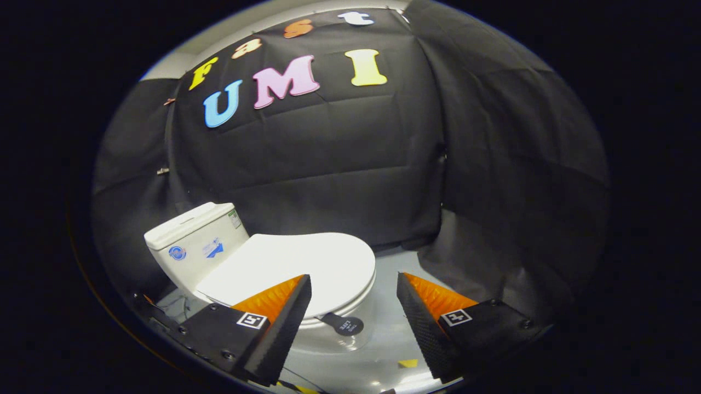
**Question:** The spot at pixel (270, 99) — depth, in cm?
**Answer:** 71.9 cm

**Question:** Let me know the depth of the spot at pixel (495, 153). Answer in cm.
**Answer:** 47.0 cm

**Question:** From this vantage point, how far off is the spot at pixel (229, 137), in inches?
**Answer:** 31.1 in

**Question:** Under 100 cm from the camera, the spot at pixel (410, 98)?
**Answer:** yes

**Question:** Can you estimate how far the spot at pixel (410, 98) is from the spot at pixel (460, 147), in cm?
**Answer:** 37.3 cm

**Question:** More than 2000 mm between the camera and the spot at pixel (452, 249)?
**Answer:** no

